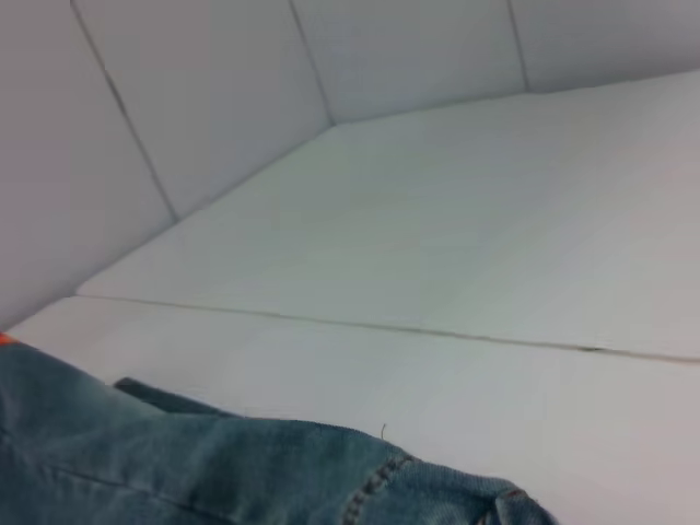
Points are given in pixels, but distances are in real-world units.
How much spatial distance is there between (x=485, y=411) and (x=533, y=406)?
2.7cm

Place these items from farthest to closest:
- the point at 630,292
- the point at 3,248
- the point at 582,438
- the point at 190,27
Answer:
the point at 190,27 > the point at 3,248 > the point at 630,292 > the point at 582,438

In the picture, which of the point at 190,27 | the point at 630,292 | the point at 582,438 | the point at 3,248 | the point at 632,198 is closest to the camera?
the point at 582,438

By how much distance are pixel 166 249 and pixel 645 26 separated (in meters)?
0.682

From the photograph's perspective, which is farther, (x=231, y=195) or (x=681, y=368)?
(x=231, y=195)

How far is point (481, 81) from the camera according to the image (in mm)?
1009

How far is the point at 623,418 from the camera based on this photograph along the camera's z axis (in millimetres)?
334

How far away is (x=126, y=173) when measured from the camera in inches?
35.71

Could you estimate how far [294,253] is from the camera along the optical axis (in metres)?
0.717

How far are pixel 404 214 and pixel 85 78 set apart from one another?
461 millimetres

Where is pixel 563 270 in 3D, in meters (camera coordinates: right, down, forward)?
(0.151, 0.004, 0.485)

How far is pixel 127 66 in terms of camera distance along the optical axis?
2.924ft

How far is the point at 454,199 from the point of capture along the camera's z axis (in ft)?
2.277

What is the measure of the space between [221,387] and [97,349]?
23.0 centimetres

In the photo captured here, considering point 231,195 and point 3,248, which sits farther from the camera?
point 231,195

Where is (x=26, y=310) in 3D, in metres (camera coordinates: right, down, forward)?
(-0.410, 0.056, 0.830)

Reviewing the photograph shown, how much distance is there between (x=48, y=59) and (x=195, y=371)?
495mm

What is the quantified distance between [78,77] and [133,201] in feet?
0.569

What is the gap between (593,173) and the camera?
24.74 inches

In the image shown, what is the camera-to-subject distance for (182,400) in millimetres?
504

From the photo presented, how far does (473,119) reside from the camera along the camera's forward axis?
3.138ft

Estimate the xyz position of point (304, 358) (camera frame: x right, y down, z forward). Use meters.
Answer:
(-0.040, 0.071, 0.500)
